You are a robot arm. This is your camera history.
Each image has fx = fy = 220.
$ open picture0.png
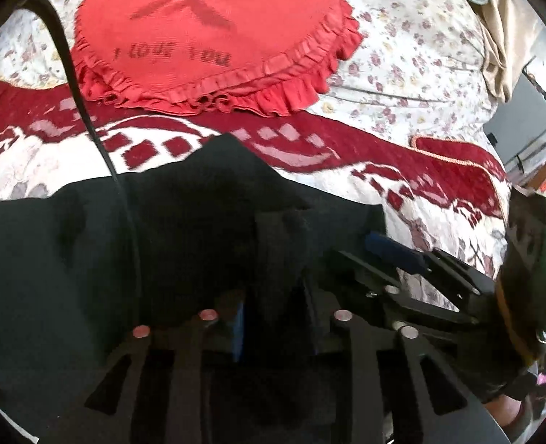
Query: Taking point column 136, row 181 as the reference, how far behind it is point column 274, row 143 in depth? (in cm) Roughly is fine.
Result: 10
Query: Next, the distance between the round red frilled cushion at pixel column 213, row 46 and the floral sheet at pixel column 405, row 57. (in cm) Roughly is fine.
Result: 43
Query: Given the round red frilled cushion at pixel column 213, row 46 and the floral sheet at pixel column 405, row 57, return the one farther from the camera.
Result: floral sheet
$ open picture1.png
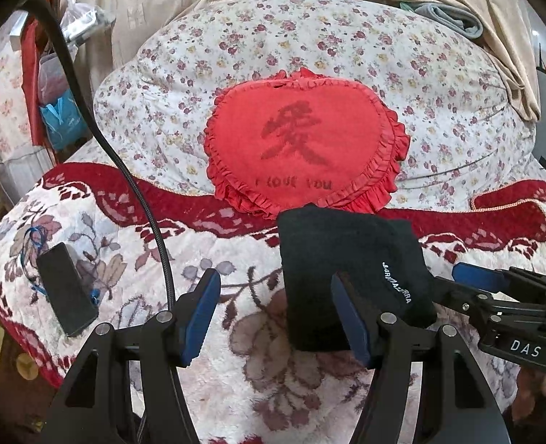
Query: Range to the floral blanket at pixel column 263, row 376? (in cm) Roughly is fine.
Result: 19
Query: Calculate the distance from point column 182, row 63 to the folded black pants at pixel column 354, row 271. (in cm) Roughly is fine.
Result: 65
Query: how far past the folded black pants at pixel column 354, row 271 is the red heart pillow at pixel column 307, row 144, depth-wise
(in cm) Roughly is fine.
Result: 13
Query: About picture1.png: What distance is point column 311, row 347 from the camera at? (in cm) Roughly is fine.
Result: 20
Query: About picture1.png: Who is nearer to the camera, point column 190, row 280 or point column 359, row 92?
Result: point column 190, row 280
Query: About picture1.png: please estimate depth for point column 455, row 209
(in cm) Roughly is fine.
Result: 44
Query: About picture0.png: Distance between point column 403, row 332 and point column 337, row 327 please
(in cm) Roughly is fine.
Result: 3
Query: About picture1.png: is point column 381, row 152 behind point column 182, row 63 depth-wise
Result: no
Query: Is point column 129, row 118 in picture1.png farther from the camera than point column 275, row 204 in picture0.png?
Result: yes
